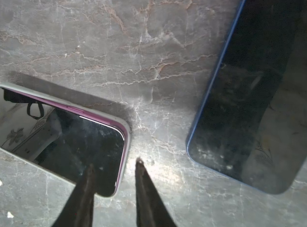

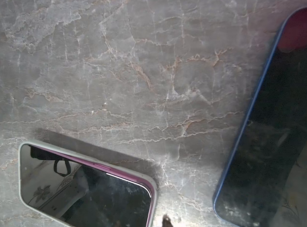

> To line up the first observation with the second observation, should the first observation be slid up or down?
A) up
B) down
B) down
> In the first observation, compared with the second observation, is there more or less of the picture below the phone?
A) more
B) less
A) more
